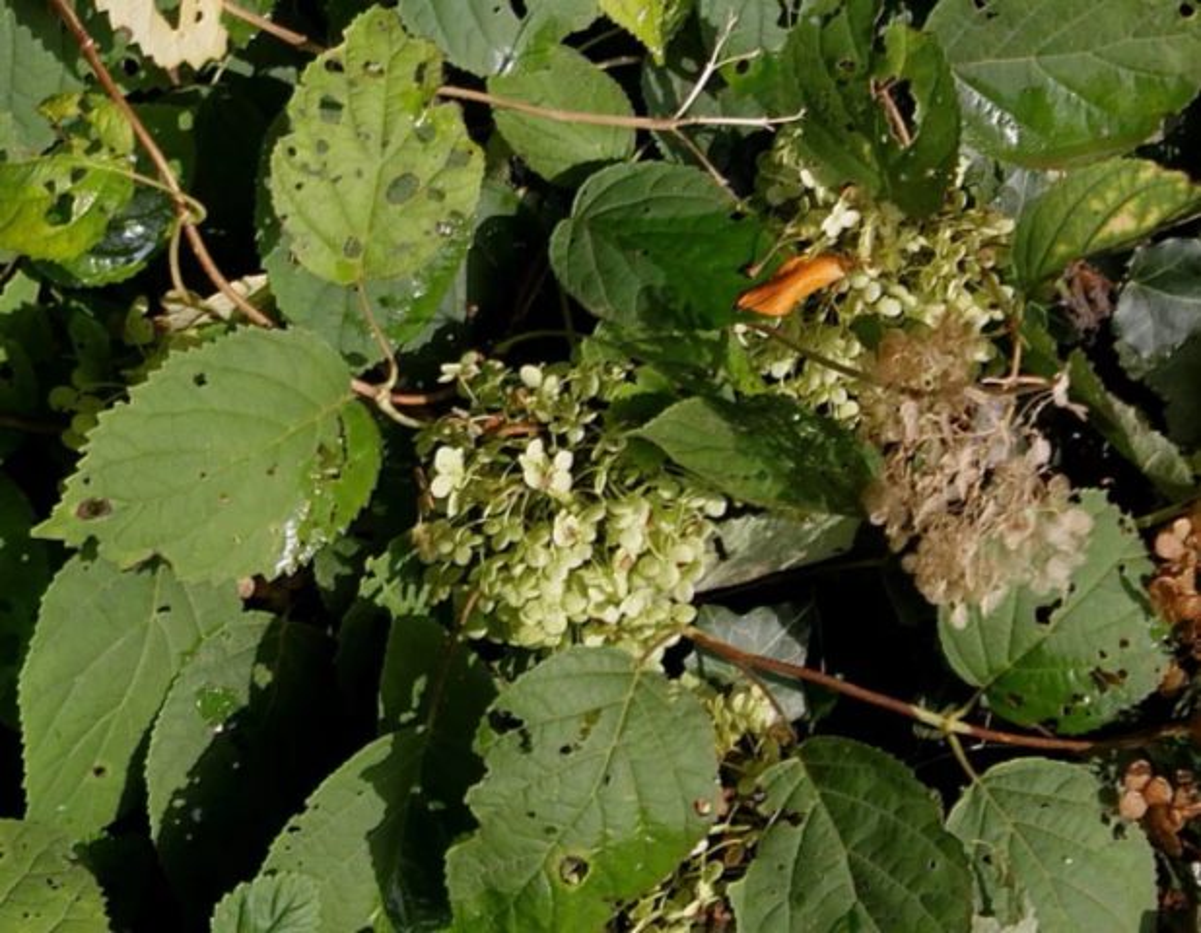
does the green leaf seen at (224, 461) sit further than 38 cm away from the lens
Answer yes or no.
Yes
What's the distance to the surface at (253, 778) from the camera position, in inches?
It's about 28.3 in away.
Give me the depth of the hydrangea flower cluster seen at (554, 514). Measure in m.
The hydrangea flower cluster seen at (554, 514) sits about 0.679 m away.
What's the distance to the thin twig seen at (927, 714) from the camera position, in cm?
It's about 73.0 cm away.
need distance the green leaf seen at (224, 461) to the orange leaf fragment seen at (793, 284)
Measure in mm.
I'd say 182 mm.
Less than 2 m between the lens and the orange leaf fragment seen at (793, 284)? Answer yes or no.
Yes
